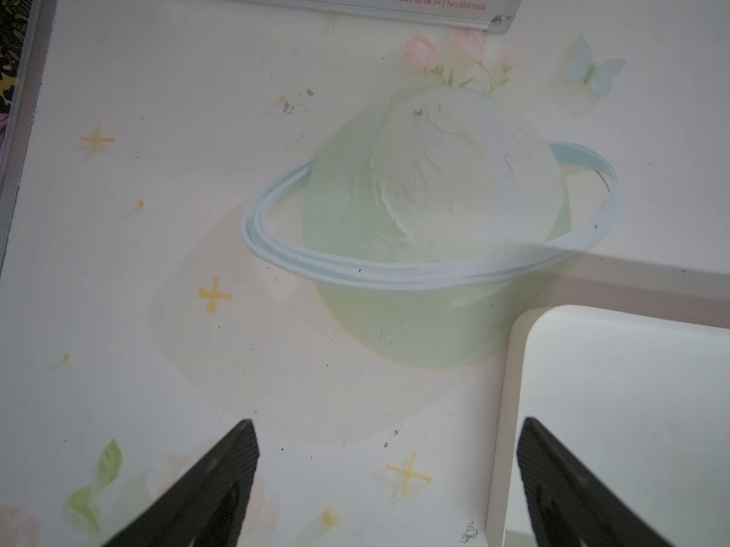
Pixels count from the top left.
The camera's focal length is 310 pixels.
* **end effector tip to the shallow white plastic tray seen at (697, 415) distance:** 10.0 in.
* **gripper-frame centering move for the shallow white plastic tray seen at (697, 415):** Right 8.5 in, down 3.9 in.
